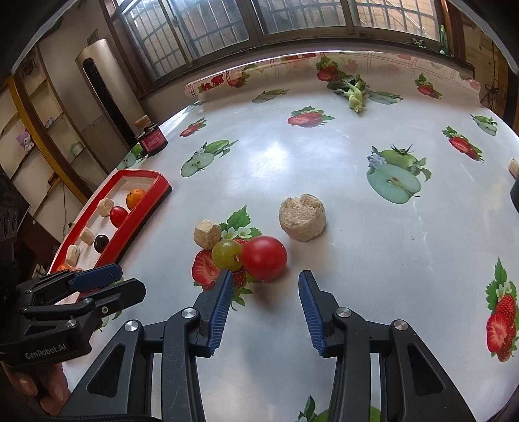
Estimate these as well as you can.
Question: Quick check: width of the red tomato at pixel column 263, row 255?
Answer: 3.2 centimeters

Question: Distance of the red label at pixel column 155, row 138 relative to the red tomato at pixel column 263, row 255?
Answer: 39.4 centimeters

